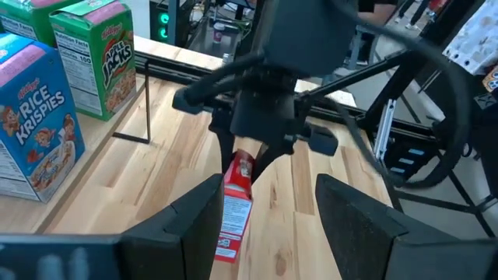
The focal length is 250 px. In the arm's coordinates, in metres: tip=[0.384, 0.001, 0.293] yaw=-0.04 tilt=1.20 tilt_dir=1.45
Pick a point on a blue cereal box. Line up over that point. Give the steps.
Blue cereal box: at (42, 146)
Spot straight below the gripper: below the picture
Offset right in the picture: about -0.168 m
Offset up in the picture: about 0.082 m
Picture right, in the arm's axes = (cos(yaw), sin(yaw)) = (cos(-0.04), sin(-0.04)) = (0.999, -0.040)
Picture up, in the arm's axes = (-sin(yaw), cos(yaw)) = (0.040, 0.999)
Move = offset right * picture right + offset up * picture up = -0.168 * (0.999, -0.040) + 0.082 * (0.040, 0.999) = (-0.165, 0.089) m
Goal = tip + move = (0.384, 0.001) + (-0.165, 0.089) = (0.219, 0.090) m
Length of the move = sqrt((-0.165)^2 + 0.089^2) = 0.187 m
Lined up before the move (within 0.02 m)? 0.187 >= 0.02, so no
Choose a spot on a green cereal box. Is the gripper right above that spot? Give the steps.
Green cereal box: at (92, 24)
Spot straight below the gripper: below the picture
Offset right in the picture: about -0.161 m
Offset up in the picture: about 0.184 m
Picture right, in the arm's axes = (cos(yaw), sin(yaw)) = (cos(-0.04), sin(-0.04)) = (0.999, -0.040)
Picture up, in the arm's axes = (-sin(yaw), cos(yaw)) = (0.040, 0.999)
Move = offset right * picture right + offset up * picture up = -0.161 * (0.999, -0.040) + 0.184 * (0.040, 0.999) = (-0.153, 0.190) m
Goal = tip + move = (0.384, 0.001) + (-0.153, 0.190) = (0.231, 0.191) m
Length of the move = sqrt((-0.153)^2 + 0.190^2) = 0.244 m
Lined up (within 0.02 m)? 0.244 >= 0.02, so no
